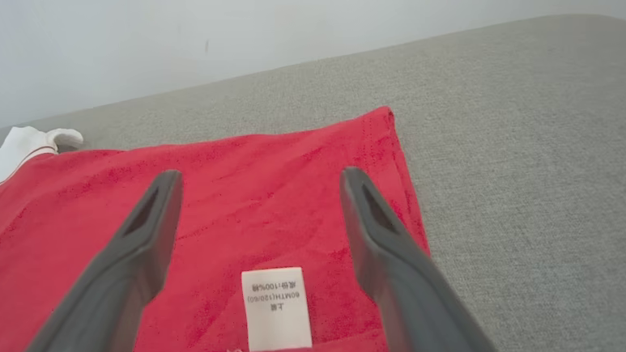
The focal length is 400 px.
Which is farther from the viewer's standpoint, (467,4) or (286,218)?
(467,4)

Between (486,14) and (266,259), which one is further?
(486,14)

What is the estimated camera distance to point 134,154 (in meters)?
0.287

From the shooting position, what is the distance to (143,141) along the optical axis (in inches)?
13.41

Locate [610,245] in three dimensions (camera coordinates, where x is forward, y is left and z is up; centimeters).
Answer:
(19.0, -13.5, -3.2)

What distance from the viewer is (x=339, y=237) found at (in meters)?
0.212

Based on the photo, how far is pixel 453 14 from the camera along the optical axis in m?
0.575

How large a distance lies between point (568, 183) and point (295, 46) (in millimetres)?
454

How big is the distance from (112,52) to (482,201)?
0.590m

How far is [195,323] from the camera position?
185mm

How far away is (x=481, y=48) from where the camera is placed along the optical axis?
385 mm

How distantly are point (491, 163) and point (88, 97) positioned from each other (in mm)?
636

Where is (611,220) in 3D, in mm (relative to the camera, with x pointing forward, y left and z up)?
(200, -142, -21)

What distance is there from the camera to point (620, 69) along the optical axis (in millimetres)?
316

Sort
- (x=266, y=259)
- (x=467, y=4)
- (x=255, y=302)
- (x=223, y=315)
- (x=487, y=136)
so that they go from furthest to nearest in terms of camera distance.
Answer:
(x=467, y=4) > (x=487, y=136) > (x=266, y=259) > (x=223, y=315) > (x=255, y=302)

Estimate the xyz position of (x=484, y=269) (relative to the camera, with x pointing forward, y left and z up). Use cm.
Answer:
(19.0, -7.9, -4.3)

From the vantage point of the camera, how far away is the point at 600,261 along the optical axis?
184mm

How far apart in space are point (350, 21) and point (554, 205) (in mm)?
442

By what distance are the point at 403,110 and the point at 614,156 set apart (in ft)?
0.425

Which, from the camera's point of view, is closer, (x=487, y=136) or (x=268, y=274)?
(x=268, y=274)

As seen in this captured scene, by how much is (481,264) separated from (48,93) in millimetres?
711

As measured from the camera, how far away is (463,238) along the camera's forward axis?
20.4 centimetres

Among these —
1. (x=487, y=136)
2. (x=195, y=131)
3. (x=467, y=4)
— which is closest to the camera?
(x=487, y=136)
